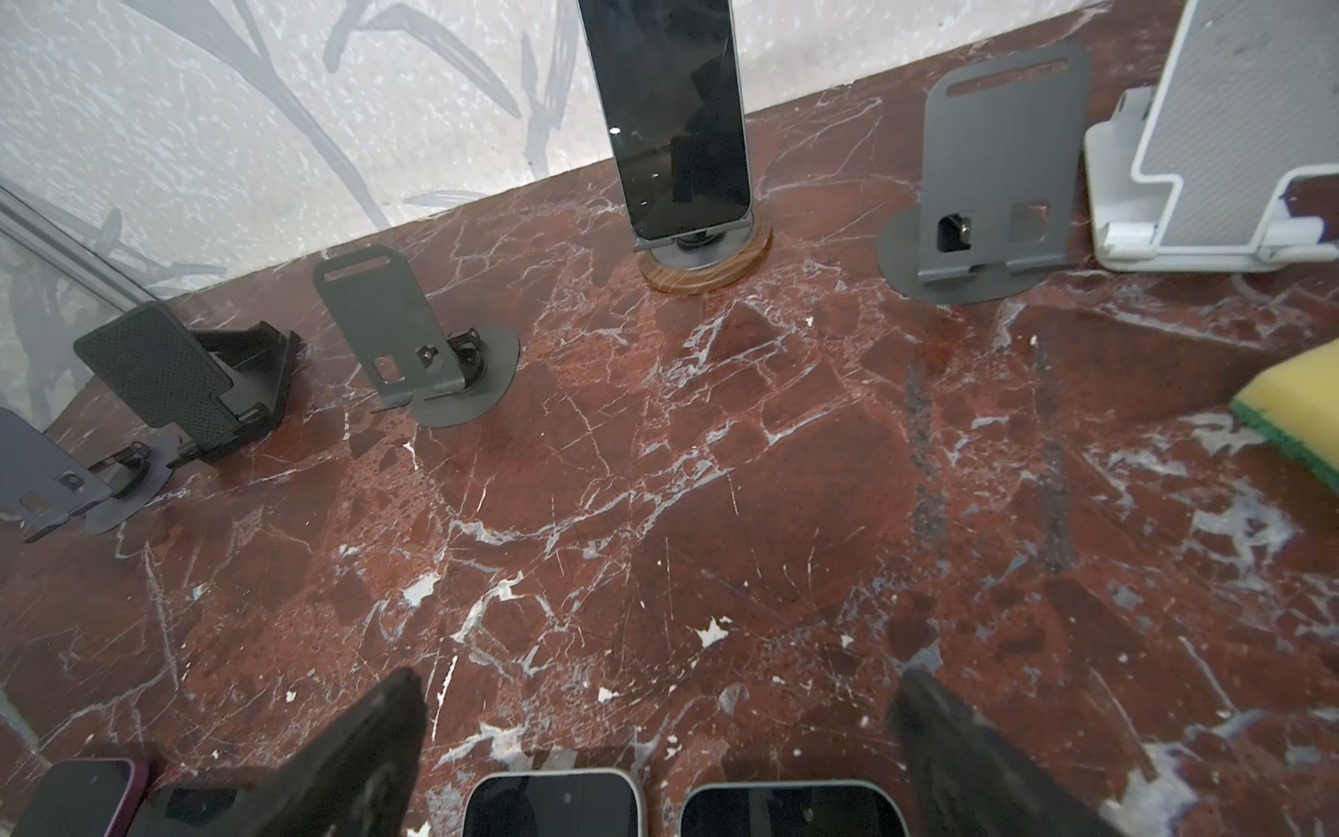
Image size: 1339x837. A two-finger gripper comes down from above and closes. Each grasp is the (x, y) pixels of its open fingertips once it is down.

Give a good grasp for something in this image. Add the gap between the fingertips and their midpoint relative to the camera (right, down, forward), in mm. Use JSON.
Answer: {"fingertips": [[893, 178], [1112, 127]], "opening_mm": 83, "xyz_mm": [152, -111, 208]}

